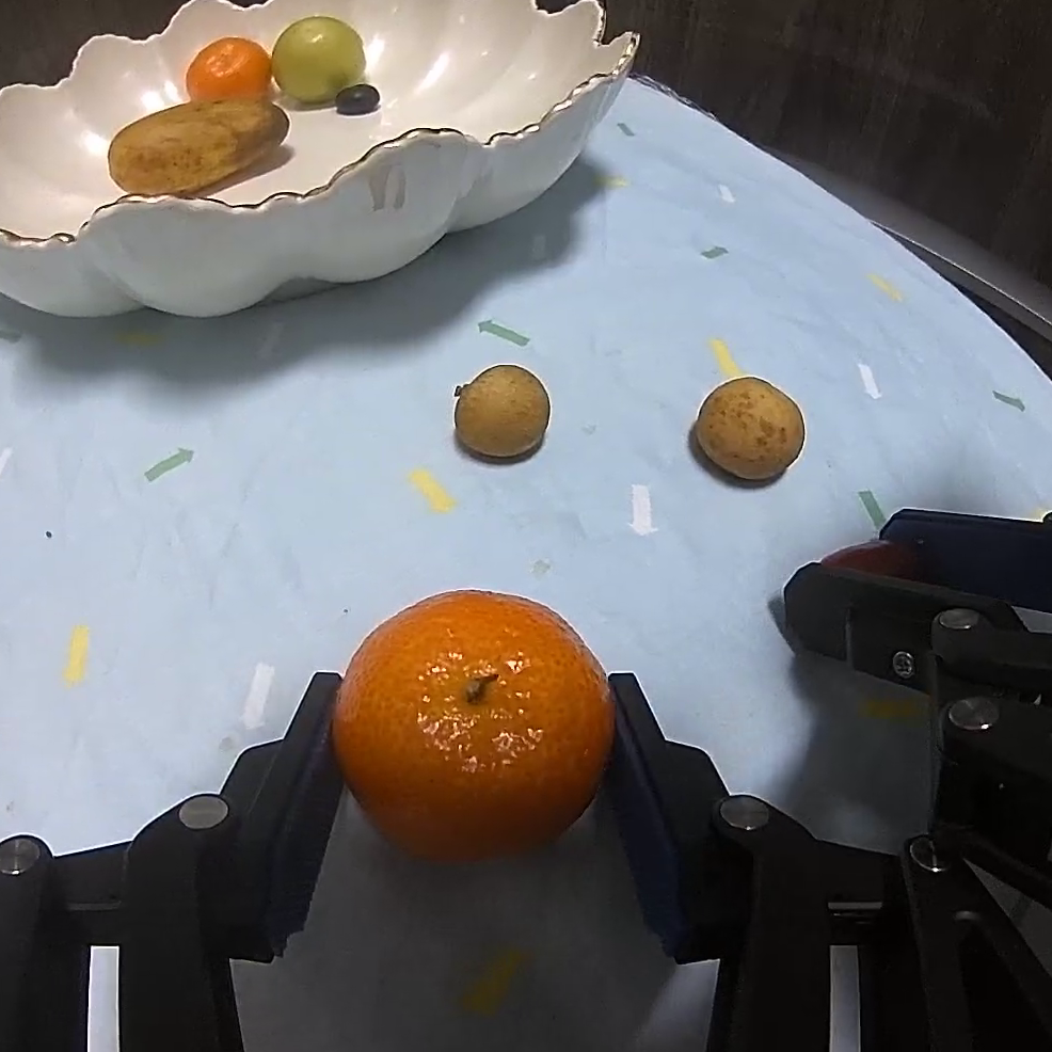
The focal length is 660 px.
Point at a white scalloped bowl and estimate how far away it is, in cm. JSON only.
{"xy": [288, 267], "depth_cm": 16.0}
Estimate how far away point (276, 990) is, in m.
0.095
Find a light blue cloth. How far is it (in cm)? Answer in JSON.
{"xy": [139, 566], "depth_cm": 14.7}
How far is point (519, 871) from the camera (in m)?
0.109
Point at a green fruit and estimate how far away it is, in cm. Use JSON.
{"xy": [319, 57], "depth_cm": 25.5}
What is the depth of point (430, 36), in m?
0.275
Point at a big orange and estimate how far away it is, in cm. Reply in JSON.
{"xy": [474, 724], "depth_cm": 9.0}
